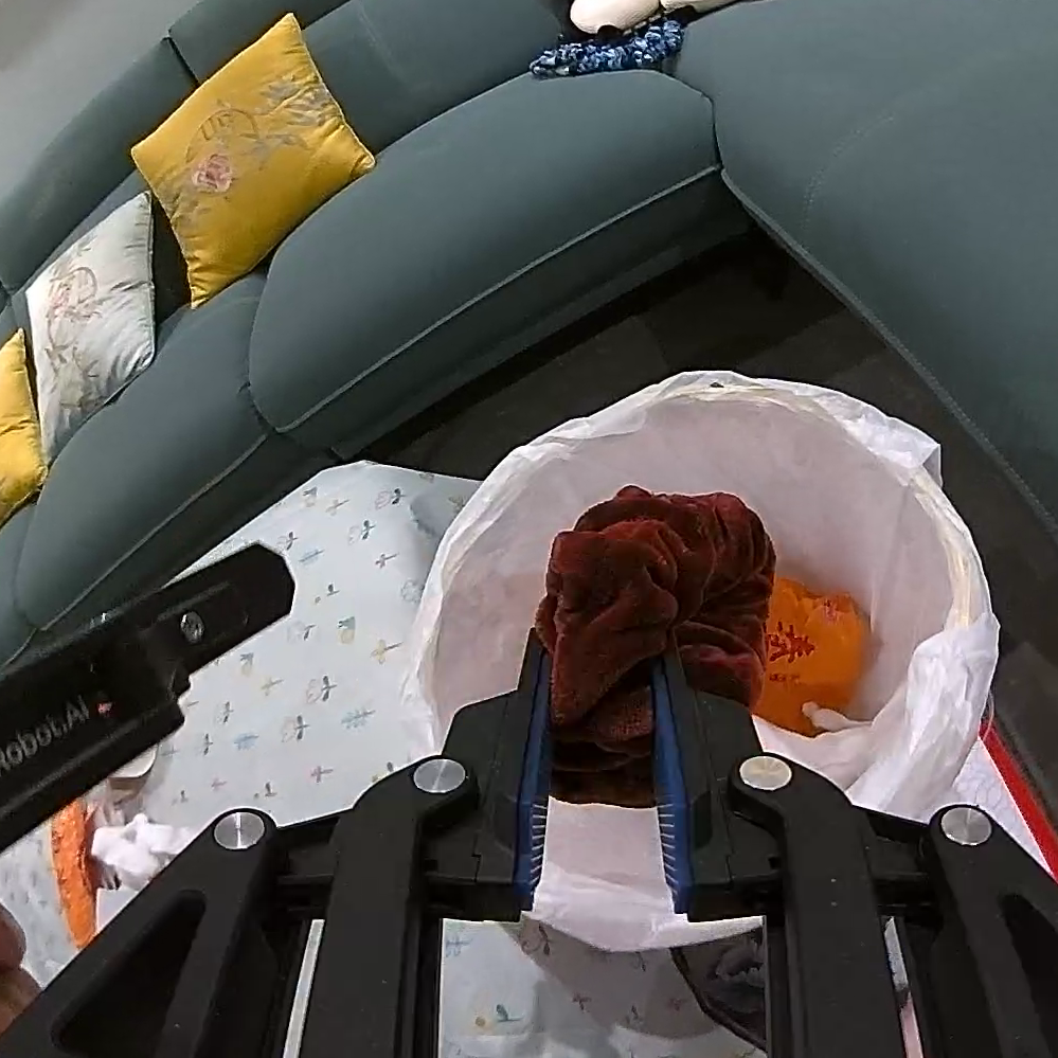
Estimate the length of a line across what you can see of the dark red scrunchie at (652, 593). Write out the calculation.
Real size ≈ 6.2 cm
Opposite edges: (639, 806), (662, 492)
Apparent size = √((662 − 639)² + (806 − 492)²) = 315 px
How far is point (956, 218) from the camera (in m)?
0.430
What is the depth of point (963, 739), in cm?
19.4
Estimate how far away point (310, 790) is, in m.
0.314
